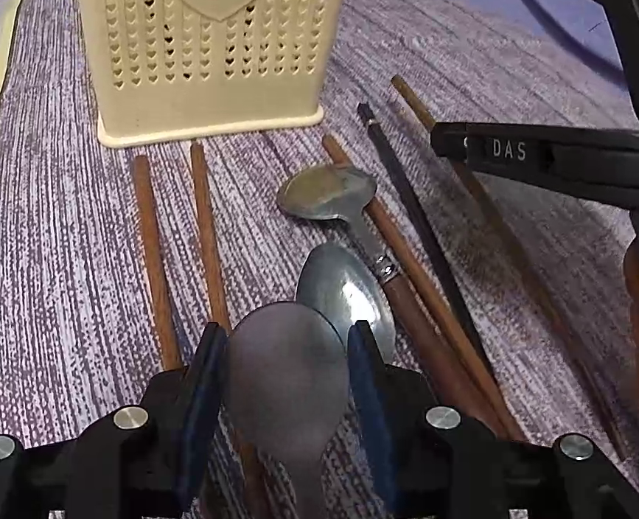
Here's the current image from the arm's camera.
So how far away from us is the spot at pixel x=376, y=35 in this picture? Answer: roughly 36.3 centimeters
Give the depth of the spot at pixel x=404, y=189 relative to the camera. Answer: roughly 23.0 centimeters
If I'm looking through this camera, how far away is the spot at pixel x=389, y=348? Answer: roughly 16.5 centimeters
